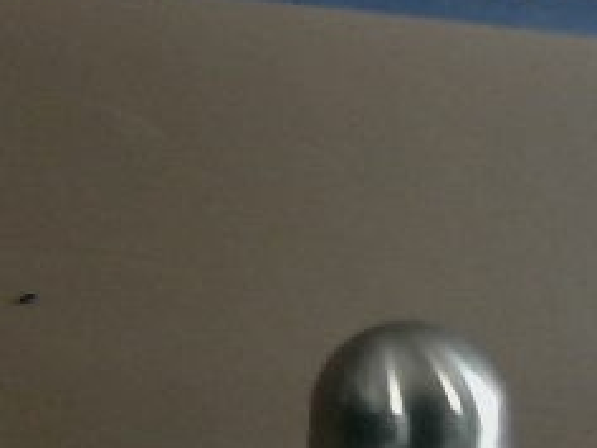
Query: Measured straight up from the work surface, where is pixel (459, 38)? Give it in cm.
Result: 0.0
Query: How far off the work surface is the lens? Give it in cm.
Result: 23.2
